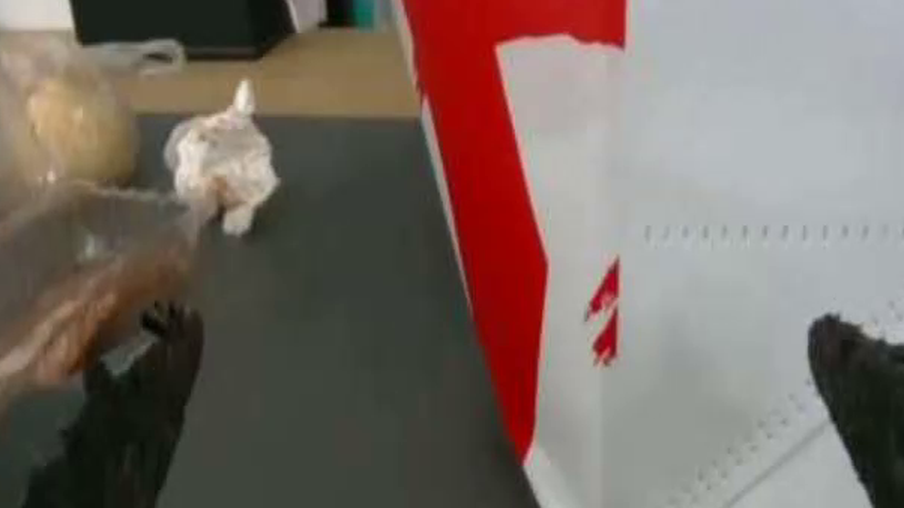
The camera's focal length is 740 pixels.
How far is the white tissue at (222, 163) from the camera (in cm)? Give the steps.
Physical size: about 6.0 cm
Opposite edges: (173, 179), (270, 148)
Size in pixels = sqrt((270 - 173)^2 + (179 - 148)^2) = 102 px
Depth = focal length * physical size / size in pixels = 740 * 6.0 / 102 = 43.5 cm
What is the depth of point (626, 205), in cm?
18.6
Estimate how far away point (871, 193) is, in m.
0.179
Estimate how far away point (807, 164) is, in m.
0.179
